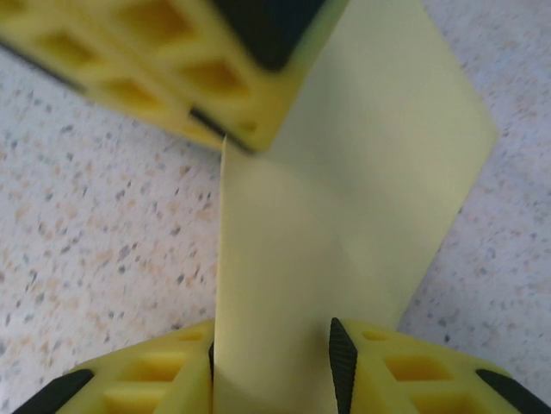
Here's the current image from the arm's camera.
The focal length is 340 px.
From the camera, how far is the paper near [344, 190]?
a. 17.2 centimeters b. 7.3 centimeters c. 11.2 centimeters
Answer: c
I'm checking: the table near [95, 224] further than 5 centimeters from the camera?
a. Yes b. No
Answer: a
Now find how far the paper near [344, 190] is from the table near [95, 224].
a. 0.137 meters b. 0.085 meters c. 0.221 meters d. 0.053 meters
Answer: b
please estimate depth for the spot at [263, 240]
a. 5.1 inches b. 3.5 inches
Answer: b
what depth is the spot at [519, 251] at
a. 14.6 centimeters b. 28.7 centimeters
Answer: a
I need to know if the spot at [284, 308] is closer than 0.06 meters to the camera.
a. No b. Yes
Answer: a
